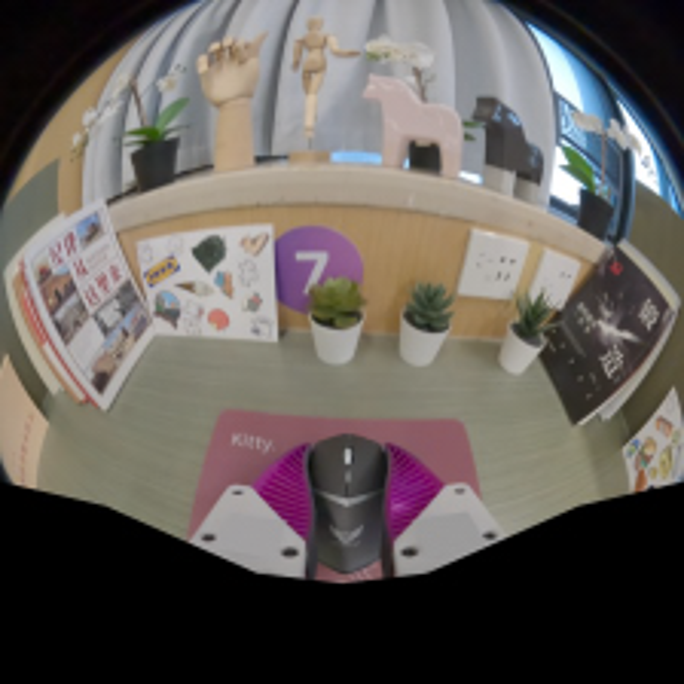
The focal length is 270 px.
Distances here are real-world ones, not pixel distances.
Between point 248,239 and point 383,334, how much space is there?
214mm

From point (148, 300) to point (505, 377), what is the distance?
523 millimetres

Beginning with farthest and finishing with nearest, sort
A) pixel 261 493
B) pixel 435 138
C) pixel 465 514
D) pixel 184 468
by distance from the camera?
pixel 435 138, pixel 184 468, pixel 261 493, pixel 465 514

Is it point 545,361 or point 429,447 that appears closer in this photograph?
point 429,447

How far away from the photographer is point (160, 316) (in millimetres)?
332

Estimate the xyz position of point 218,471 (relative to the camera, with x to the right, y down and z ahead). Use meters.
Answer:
(-0.116, 0.122, 0.209)

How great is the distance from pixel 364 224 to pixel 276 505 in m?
0.268

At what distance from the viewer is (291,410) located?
270 millimetres

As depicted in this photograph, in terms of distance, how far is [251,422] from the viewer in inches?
9.98

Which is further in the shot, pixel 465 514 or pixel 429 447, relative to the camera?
pixel 429 447

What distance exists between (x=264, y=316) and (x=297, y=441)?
0.542ft

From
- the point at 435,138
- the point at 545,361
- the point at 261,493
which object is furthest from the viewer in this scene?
the point at 545,361

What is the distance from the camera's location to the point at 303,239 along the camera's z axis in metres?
0.282

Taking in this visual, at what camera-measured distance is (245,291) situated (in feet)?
1.023

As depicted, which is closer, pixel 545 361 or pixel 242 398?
pixel 242 398

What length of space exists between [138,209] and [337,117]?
519 millimetres

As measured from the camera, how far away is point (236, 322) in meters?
0.336

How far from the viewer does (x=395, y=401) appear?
0.284 metres

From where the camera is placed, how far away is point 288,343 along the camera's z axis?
13.64 inches

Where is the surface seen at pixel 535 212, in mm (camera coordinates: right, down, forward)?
(237, -158, 231)

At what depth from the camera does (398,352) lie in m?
0.341

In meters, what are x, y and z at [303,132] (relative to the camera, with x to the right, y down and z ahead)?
(-0.084, -0.451, 0.442)

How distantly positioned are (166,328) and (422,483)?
0.397 meters
